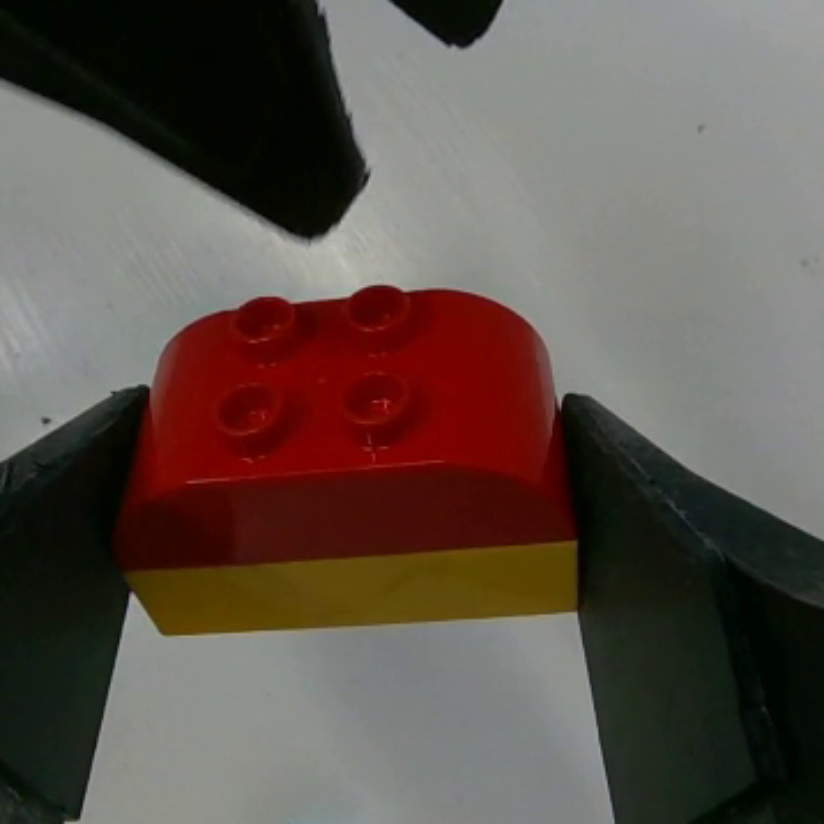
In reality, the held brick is 5.6 centimetres wide.
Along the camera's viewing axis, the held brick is 11.0 centimetres out.
